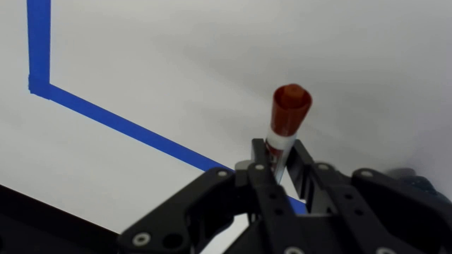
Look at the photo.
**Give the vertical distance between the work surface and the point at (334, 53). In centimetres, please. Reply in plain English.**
The point at (334, 53) is 0.0 cm above the work surface.

